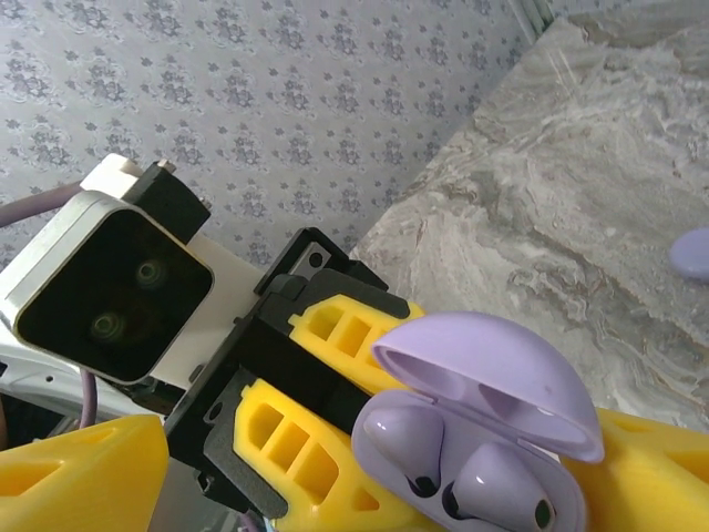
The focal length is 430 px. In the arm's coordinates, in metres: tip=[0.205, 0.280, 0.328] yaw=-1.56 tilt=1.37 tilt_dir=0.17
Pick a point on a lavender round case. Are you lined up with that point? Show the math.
Lavender round case: at (501, 387)
Spot straight below the gripper: (361, 429)
Gap right in the image ~ 0.035 m
Gap up in the image ~ -0.008 m (as if seen from straight overhead; perspective puts the point's pixel above the landing spot)
Image right, in the arm's axes = (cos(yaw), sin(yaw)) = (cos(-1.56), sin(-1.56)) = (0.011, -1.000)
Image up, in the arm's axes = (-sin(yaw), cos(yaw)) = (1.000, 0.011)
Move = gap right * image right + gap up * image up = 0.035 * (0.011, -1.000) + (-0.008) * (1.000, 0.011) = (-0.008, -0.035) m
Target = tip + move = (0.205, 0.280) + (-0.008, -0.035) = (0.197, 0.245) m
Distance to move = sqrt((-0.008)**2 + (-0.035)**2) = 0.036 m
Lined up (within 0.02 m)? 0.036 >= 0.02, so no
